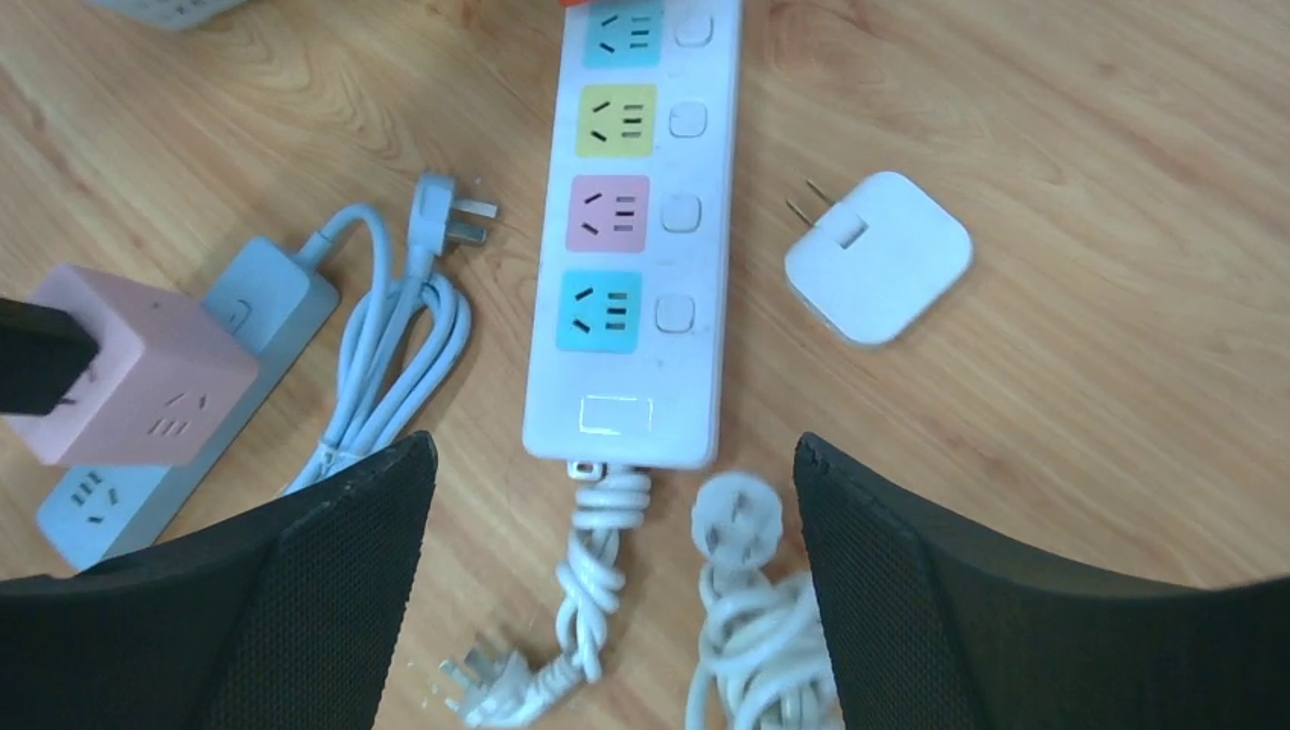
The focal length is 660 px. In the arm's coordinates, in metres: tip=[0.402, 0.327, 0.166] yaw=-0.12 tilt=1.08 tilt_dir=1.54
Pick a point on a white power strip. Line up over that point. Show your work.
White power strip: pixel (629, 312)
Spot straight below the gripper: (672, 468)
Gap right in the picture ≈ -0.017 m
Gap up in the picture ≈ 0.062 m
Picture right, in the arm's axes = (cos(yaw), sin(yaw)) = (cos(-0.12), sin(-0.12)) = (0.993, -0.120)
Picture up, in the arm's axes = (-sin(yaw), cos(yaw)) = (0.120, 0.993)
Move = gap right × picture right + gap up × picture up = -0.017 × (0.993, -0.120) + 0.062 × (0.120, 0.993) = (-0.009, 0.064) m
Goal = tip + move = (0.402, 0.327) + (-0.009, 0.064) = (0.393, 0.391) m
Distance to move = √((-0.009)² + 0.064²) = 0.065 m
Lined up already (within 0.02 m)? 0.065 ≥ 0.02, so no
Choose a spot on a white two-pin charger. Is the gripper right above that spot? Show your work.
White two-pin charger: pixel (880, 257)
Spot straight below the gripper: (672, 468)
Gap right in the picture ≈ 0.086 m
Gap up in the picture ≈ 0.084 m
Picture right, in the arm's axes = (cos(yaw), sin(yaw)) = (cos(-0.12), sin(-0.12)) = (0.993, -0.120)
Picture up, in the arm's axes = (-sin(yaw), cos(yaw)) = (0.120, 0.993)
Move = gap right × picture right + gap up × picture up = 0.086 × (0.993, -0.120) + 0.084 × (0.120, 0.993) = (0.095, 0.073) m
Goal = tip + move = (0.402, 0.327) + (0.095, 0.073) = (0.497, 0.400) m
Distance to move = √(0.095² + 0.073²) = 0.120 m
Lined up (within 0.02 m)? 0.120 ≥ 0.02, so no
